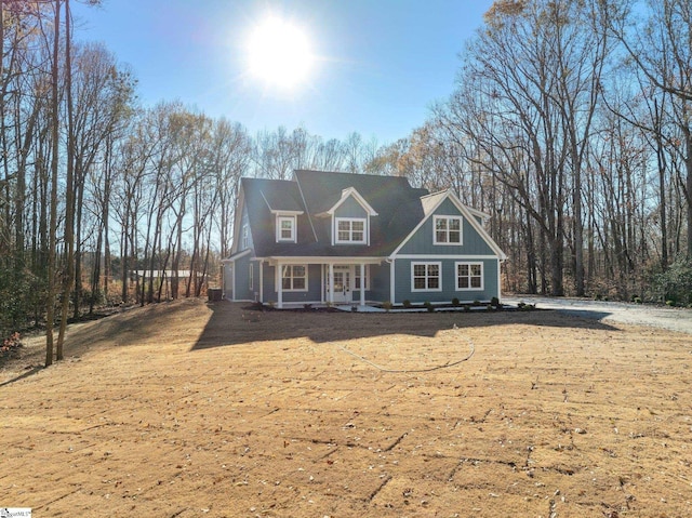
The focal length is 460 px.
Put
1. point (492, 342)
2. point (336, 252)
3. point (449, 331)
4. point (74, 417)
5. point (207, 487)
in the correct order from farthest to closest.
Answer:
point (336, 252)
point (449, 331)
point (492, 342)
point (74, 417)
point (207, 487)

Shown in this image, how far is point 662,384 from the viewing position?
6555 mm

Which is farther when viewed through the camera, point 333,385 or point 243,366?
point 243,366

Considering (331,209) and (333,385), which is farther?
(331,209)

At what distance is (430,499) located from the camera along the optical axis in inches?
136

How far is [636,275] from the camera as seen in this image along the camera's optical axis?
25109mm

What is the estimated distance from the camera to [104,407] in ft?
20.7

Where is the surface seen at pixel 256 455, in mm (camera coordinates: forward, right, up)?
(4309, -838, -1849)

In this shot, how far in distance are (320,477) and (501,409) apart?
2.62 meters

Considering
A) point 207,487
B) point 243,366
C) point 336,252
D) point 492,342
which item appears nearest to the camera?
point 207,487

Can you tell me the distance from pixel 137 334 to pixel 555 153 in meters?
28.6

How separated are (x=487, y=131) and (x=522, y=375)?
26681 millimetres

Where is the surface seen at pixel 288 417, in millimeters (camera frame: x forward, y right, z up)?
(5395, -680, -1870)

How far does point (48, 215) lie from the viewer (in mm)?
23859

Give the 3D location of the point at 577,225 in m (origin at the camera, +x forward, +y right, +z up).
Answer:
(27.56, 13.94, 2.01)

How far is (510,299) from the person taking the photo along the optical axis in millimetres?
27594

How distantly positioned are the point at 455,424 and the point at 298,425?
1722 millimetres

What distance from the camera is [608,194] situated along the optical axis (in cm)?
3275

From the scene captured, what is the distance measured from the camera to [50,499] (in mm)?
3561

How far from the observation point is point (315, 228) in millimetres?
22953

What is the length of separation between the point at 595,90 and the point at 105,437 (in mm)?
30751

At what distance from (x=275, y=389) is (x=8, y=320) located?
46.4ft

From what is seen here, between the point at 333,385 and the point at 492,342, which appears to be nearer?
the point at 333,385
